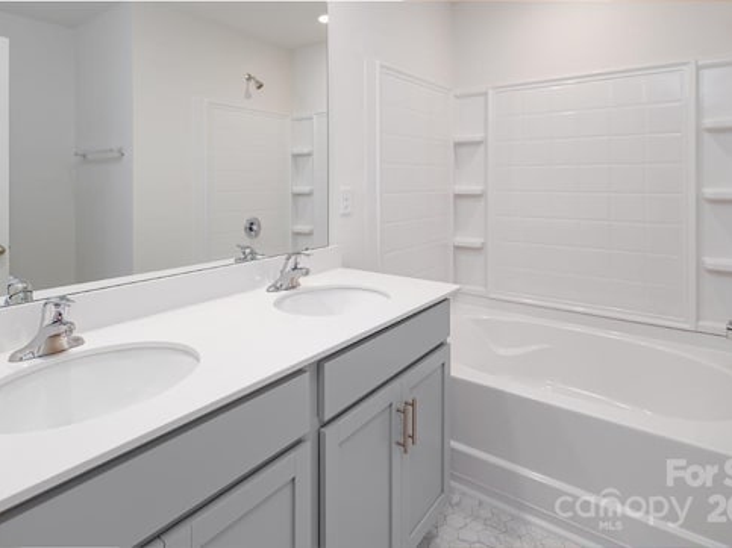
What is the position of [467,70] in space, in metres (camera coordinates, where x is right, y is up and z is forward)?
(0.60, 1.21, 2.97)

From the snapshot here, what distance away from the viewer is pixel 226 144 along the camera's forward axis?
5.41 ft

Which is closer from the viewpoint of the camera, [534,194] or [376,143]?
[376,143]

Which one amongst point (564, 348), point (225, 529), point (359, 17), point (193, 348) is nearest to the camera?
point (225, 529)

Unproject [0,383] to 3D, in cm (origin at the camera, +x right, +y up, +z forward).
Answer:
(-69, -21, 90)

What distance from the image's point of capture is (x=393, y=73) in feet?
8.07

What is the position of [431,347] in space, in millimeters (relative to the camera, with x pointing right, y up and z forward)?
(207, -237, 1609)

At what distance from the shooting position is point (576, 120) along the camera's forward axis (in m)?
2.64

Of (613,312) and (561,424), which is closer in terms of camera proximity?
(561,424)

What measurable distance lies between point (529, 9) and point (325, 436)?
260 cm

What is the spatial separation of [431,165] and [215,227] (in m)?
1.55

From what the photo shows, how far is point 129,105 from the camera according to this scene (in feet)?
4.33

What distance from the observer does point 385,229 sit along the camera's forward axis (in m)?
2.45

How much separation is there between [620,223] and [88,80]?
7.90 feet

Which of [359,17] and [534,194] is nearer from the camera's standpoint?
[359,17]

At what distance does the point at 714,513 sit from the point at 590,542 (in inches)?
16.1

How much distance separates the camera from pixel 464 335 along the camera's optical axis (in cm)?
279

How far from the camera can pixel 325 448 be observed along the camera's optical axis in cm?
112

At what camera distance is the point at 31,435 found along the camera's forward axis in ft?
2.28

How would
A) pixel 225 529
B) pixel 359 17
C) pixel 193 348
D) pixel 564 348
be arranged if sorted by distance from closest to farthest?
pixel 225 529 < pixel 193 348 < pixel 359 17 < pixel 564 348

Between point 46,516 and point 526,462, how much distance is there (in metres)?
1.75

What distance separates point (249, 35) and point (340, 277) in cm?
95

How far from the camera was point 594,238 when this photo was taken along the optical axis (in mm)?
2654
